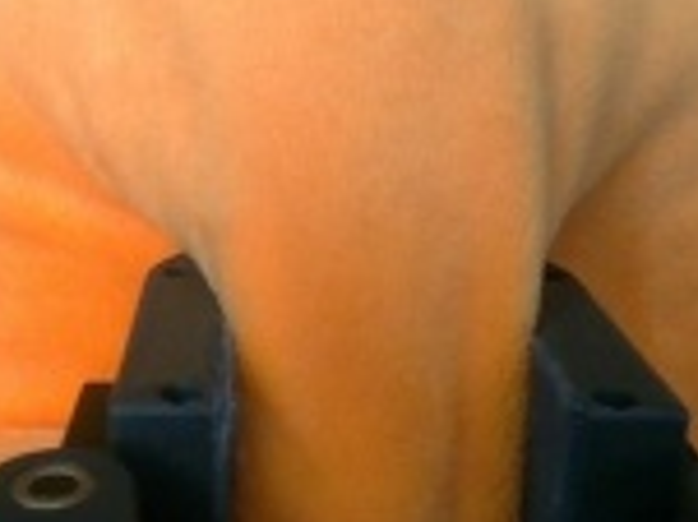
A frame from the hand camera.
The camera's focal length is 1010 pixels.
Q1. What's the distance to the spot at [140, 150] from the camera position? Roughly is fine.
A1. In camera coordinates, the spot at [140, 150] has a depth of 86 mm.

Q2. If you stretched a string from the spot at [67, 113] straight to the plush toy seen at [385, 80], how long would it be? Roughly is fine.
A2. Going straight from the spot at [67, 113] to the plush toy seen at [385, 80] covers 30 mm.

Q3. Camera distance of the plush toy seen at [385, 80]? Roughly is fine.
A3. The plush toy seen at [385, 80] has a depth from the camera of 79 mm.

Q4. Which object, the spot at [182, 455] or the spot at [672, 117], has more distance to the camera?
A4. Of the spot at [182, 455] and the spot at [672, 117], the more distant from the viewpoint is the spot at [672, 117].

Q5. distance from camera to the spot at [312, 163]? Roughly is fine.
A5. From the viewpoint of this photo, the spot at [312, 163] is 80 mm away.

